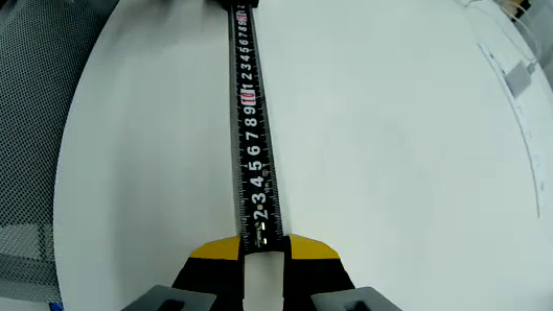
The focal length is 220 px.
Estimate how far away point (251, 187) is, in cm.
11.7
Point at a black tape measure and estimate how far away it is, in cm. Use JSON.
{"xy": [260, 229], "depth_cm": 10.7}
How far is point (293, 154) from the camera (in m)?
0.151
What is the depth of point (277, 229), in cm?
10.8
